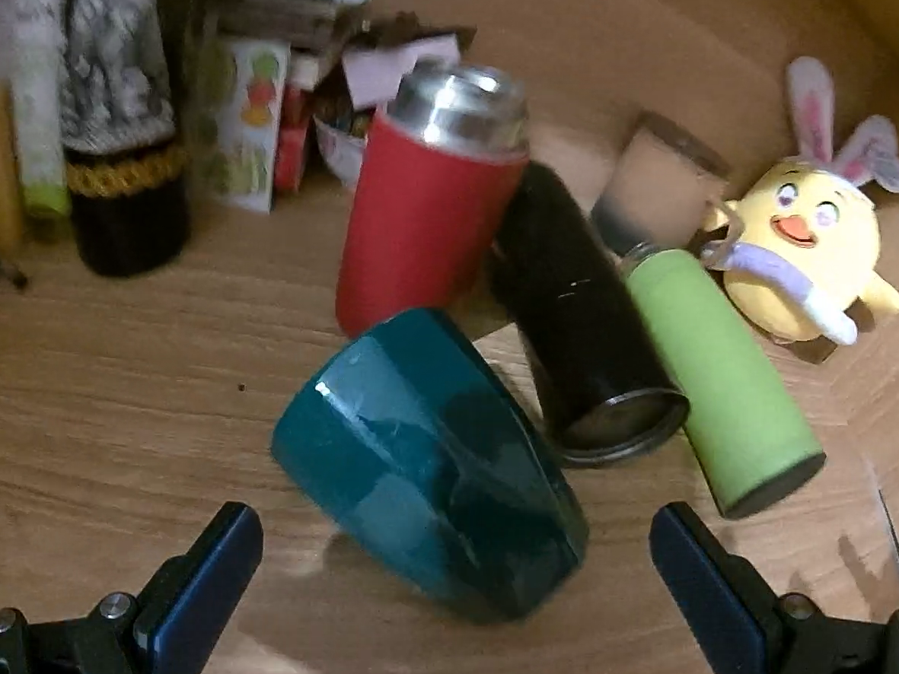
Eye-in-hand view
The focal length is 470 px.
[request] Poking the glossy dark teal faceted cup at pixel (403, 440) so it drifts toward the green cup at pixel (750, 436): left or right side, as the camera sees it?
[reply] Left.
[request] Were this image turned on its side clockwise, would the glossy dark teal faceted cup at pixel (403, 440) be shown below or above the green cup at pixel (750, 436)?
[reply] Above.
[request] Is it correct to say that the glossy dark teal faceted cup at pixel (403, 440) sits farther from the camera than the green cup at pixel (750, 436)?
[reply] No.
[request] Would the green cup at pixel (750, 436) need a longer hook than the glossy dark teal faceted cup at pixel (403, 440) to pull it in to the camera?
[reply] Yes.
